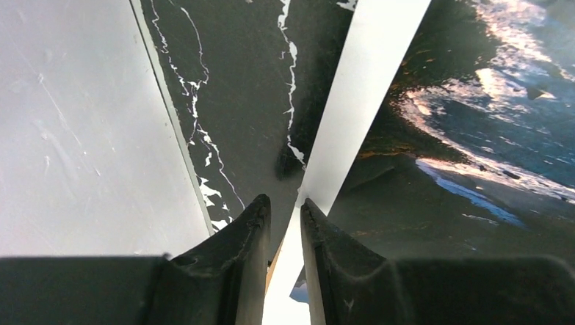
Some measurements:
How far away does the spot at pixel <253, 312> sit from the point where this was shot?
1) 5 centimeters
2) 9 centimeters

2)

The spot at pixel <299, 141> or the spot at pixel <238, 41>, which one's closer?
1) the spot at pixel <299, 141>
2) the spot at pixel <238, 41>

2)

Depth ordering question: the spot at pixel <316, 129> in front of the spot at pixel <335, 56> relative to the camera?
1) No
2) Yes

1)

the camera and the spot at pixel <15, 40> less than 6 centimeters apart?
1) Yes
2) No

2)

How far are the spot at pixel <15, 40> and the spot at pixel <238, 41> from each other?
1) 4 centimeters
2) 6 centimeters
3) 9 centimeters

3)

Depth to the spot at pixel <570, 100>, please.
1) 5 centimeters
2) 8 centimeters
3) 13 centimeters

2)

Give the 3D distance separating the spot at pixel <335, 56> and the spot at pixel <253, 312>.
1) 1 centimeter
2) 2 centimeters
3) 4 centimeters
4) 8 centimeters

4)

